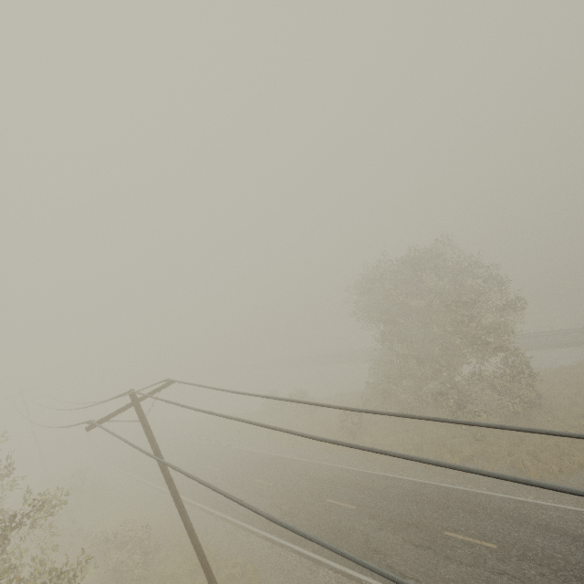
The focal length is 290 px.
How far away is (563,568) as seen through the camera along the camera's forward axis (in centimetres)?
1180

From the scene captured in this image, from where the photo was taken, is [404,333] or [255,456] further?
[255,456]

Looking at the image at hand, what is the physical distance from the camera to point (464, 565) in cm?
1302

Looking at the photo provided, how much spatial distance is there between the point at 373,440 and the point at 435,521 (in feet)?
31.5

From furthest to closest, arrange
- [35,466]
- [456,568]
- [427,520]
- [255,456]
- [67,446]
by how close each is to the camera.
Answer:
1. [67,446]
2. [35,466]
3. [255,456]
4. [427,520]
5. [456,568]

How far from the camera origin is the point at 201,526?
20797 mm

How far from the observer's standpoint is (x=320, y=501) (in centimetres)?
1953

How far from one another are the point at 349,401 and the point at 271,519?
3419 cm

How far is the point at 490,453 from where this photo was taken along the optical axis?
20062 mm

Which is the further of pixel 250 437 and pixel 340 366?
pixel 340 366

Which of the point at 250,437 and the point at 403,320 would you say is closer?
the point at 403,320

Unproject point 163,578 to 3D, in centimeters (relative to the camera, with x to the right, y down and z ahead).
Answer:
(-755, 1684, 1719)

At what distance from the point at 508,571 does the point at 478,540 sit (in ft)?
5.46

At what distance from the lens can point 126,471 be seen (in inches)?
1314

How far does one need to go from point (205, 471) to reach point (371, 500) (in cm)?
1690

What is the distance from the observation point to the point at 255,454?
2856 cm

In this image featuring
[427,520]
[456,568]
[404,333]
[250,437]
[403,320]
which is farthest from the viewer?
[250,437]

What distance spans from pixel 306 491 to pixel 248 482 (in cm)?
576

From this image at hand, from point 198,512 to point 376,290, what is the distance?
913 inches
